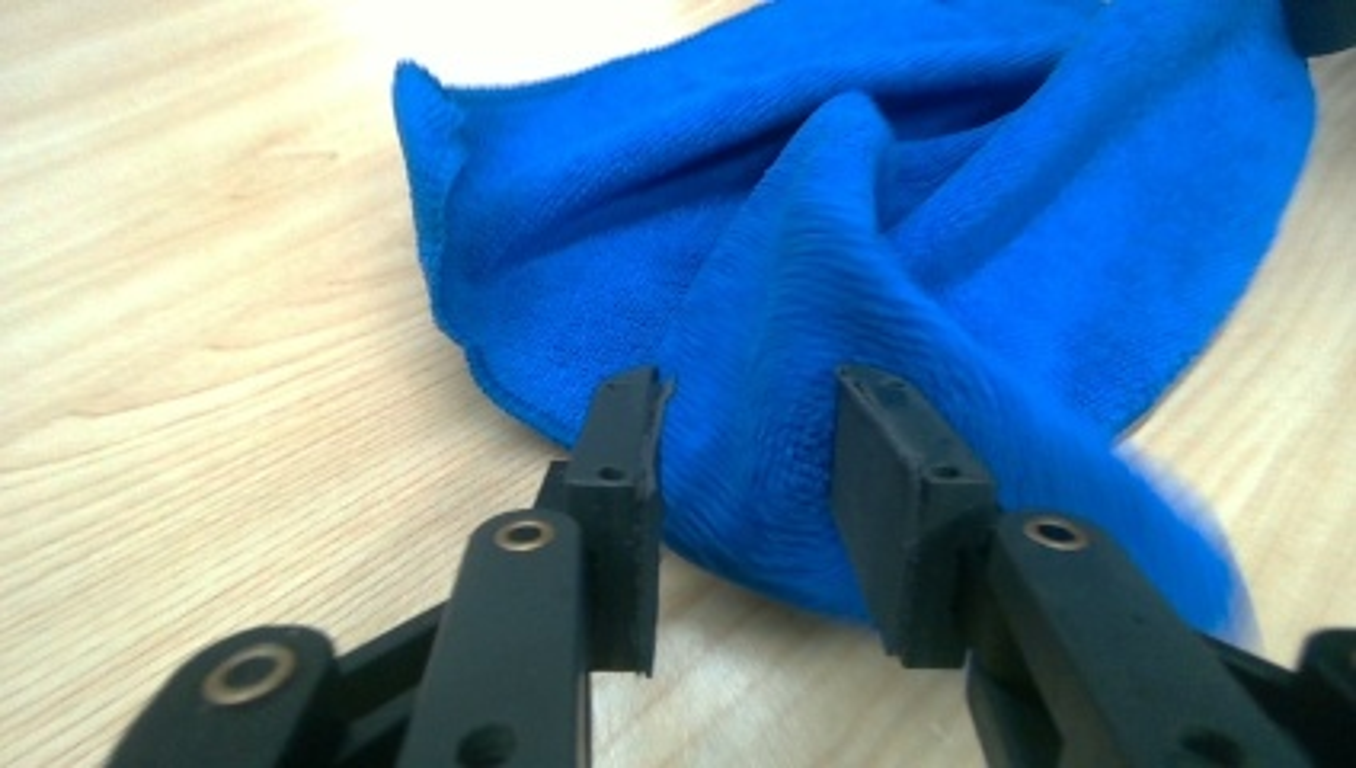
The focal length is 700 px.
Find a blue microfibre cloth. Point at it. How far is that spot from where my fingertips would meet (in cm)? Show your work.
Where the fingertips would meet: at (737, 430), depth ≈ 11.4 cm
Blue microfibre cloth: at (954, 193), depth ≈ 17.0 cm
Forward = object depth - fingertip depth = 17.0 - 11.4 = 5.6 cm
Right of the fingertips ≈ 5.8 cm
Down from the fingertips ≈ -5.4 cm
Distance = √(forward² + right² + down²) = √(5.6² + 5.8² + (-5.4)²) = 9.7 cm
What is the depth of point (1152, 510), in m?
0.108
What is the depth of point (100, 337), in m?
0.169
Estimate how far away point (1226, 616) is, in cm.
10.7
